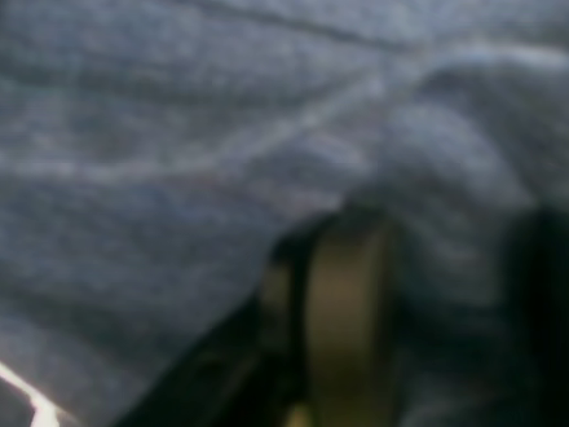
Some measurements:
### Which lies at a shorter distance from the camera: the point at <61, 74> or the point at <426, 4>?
point at <426, 4>

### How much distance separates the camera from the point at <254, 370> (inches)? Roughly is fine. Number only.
3

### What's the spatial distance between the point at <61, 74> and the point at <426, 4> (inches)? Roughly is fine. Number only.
2

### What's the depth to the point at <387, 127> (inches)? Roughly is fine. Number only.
4

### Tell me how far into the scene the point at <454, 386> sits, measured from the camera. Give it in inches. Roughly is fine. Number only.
4

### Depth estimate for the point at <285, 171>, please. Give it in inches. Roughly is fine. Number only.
4

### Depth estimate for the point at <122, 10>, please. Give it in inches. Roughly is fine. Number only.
5

